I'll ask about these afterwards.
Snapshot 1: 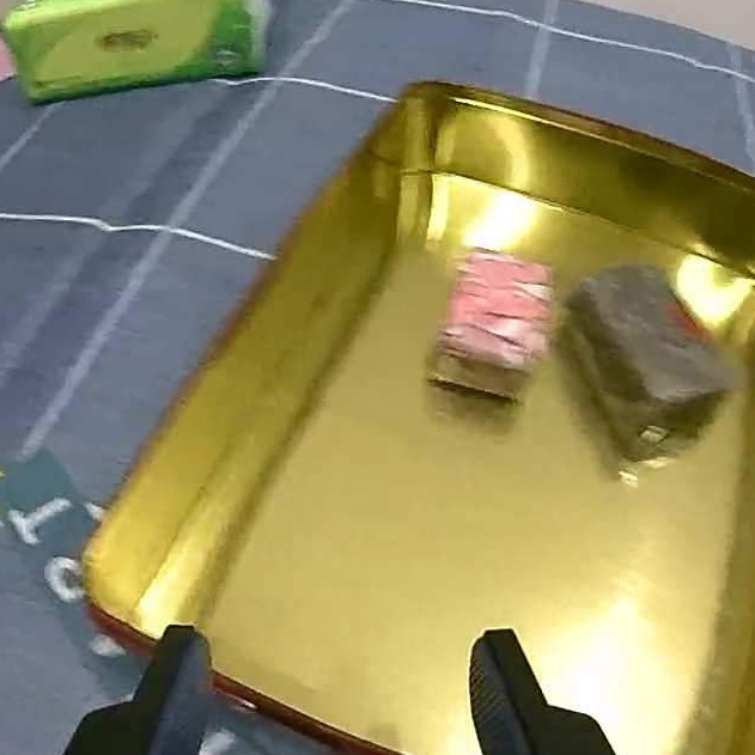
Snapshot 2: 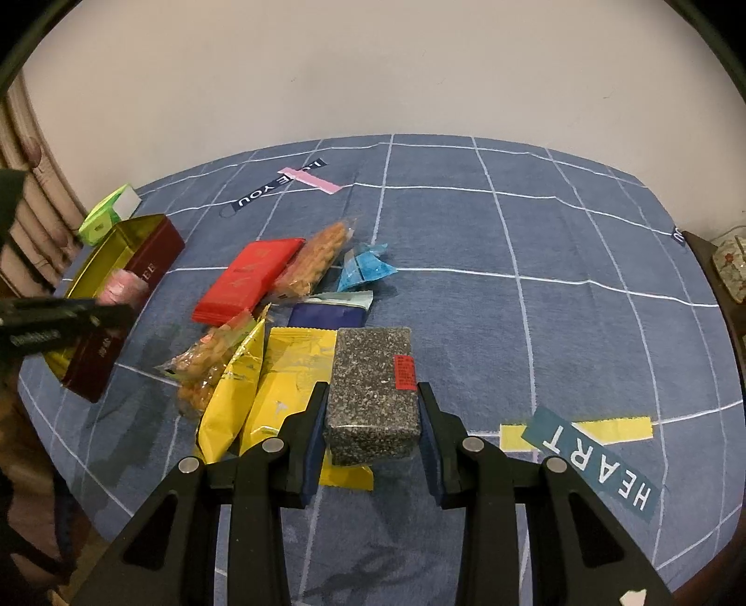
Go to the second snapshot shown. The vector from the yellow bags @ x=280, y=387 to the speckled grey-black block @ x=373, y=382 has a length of 2.6 inches.
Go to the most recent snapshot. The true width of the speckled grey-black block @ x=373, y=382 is 1.3 inches.
